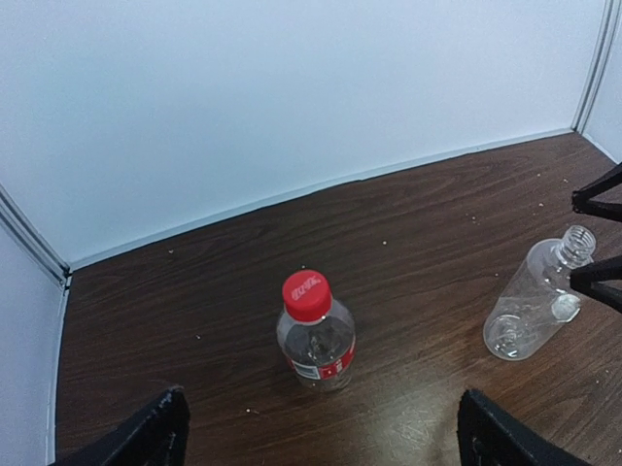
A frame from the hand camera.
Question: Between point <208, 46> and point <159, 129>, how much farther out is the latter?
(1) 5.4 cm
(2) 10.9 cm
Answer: 1

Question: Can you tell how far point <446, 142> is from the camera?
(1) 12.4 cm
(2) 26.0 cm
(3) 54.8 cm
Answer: 3

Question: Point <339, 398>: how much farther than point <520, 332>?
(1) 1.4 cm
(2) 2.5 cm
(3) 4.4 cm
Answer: 3

